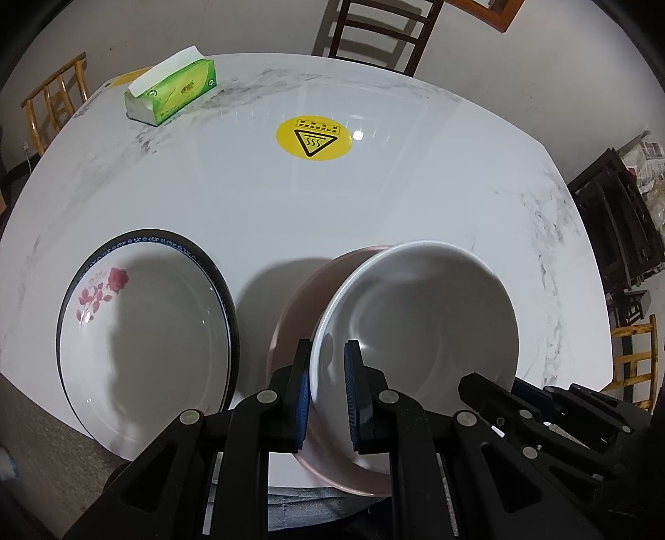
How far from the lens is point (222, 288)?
17.0 cm

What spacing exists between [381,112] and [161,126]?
0.342 metres

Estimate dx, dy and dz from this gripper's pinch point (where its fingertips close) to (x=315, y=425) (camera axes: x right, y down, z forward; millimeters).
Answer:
(-7, 34, -22)

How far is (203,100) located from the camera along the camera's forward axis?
290 mm

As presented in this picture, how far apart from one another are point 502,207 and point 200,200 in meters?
0.411

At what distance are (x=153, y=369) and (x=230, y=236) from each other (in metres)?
0.138

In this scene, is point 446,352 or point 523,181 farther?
point 523,181

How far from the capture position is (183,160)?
0.804ft

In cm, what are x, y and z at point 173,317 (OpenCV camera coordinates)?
(-12.8, 2.9, 17.9)

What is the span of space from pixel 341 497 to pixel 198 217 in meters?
0.312

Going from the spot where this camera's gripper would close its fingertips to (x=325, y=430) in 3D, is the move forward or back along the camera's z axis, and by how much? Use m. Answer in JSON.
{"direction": "back", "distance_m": 0.023}

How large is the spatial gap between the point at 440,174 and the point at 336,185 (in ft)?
0.516

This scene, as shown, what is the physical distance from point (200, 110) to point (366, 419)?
420 mm

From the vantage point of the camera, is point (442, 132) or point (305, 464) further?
point (442, 132)

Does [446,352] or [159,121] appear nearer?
[446,352]

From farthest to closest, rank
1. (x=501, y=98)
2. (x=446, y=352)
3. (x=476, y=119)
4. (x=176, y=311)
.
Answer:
1. (x=501, y=98)
2. (x=476, y=119)
3. (x=176, y=311)
4. (x=446, y=352)

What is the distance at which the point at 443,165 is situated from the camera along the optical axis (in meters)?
0.319

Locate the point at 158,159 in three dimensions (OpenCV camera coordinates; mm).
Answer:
(-216, -154, 240)

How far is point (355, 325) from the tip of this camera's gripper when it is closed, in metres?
0.032

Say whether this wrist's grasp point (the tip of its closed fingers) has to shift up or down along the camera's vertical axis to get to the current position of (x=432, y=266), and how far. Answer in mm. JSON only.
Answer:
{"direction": "up", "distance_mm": 43}

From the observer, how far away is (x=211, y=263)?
0.182 metres

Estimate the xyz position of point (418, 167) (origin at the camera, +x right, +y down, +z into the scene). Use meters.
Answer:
(0.117, -0.153, 0.304)

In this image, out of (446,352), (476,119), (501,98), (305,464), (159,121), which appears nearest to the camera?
(305,464)

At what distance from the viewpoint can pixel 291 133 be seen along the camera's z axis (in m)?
0.285

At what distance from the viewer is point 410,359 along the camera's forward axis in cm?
16.3

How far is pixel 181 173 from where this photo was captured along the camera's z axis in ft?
0.782

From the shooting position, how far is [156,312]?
18.0cm
